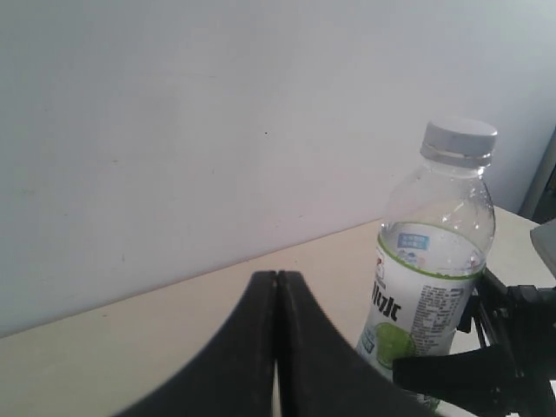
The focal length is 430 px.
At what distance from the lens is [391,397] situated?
0.209 ft

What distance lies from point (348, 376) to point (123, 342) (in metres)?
0.35

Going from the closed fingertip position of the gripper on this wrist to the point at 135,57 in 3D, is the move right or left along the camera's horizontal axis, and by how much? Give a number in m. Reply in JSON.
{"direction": "left", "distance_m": 0.113}

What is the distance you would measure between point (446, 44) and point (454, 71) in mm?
69

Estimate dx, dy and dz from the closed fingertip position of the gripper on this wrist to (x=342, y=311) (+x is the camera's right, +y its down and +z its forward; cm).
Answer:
(7.2, 10.3, 35.4)

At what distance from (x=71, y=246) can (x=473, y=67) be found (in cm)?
68.6

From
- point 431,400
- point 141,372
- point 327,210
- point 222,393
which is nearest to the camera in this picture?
point 222,393

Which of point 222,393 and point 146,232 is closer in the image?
point 222,393

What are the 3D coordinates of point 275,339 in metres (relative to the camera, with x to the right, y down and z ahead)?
(0.000, 0.034, 0.096)

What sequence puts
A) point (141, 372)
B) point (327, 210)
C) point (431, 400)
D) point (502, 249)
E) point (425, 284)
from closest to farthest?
point (425, 284) < point (431, 400) < point (141, 372) < point (327, 210) < point (502, 249)

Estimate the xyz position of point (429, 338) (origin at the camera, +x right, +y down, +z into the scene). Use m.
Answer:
(0.097, 0.094, 0.271)

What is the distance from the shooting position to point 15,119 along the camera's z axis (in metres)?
0.30

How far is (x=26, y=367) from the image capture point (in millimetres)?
329

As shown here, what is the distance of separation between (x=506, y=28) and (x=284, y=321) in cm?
84.9

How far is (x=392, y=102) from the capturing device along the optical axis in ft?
2.02

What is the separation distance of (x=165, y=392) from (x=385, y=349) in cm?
25.5

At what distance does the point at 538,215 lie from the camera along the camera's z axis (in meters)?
1.39

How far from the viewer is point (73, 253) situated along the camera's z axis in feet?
1.23

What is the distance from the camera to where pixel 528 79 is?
942 mm

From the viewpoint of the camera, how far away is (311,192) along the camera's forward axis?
22.56 inches

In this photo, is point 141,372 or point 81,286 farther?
point 81,286

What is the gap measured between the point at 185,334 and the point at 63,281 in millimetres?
117

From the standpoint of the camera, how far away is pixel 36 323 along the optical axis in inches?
14.77

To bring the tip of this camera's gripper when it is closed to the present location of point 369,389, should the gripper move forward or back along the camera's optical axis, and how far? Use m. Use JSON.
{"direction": "back", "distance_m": 0.054}

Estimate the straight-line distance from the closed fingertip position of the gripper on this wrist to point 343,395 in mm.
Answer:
57

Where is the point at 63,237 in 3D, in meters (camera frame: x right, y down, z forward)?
(-0.178, 0.040, 0.362)

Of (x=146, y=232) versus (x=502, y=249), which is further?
(x=502, y=249)
